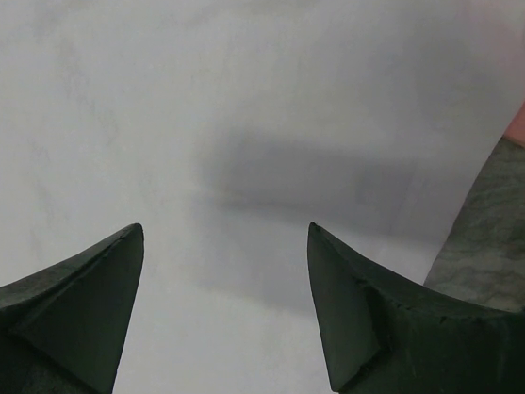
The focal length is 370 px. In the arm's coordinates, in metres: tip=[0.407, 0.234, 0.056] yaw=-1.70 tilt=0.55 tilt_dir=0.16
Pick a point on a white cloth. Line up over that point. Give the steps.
White cloth: pixel (210, 104)
Going straight down, the gripper lands at: (240, 198)
Error right in the image: about -0.014 m
Error up in the image: about 0.046 m
Image right, in the arm's axes = (cos(yaw), sin(yaw)) = (cos(-1.70), sin(-1.70)) = (-0.129, -0.992)
Image up, in the arm's axes = (-sin(yaw), cos(yaw)) = (0.992, -0.129)
Move = error right * image right + error up * image up = -0.014 * (-0.129, -0.992) + 0.046 * (0.992, -0.129) = (0.047, 0.008) m
Target = tip + move = (0.407, 0.234) + (0.047, 0.008) = (0.454, 0.242) m
Distance to move = sqrt(0.047^2 + 0.008^2) = 0.048 m
Lined up to begin with (within 0.02 m)? 0.048 >= 0.02, so no
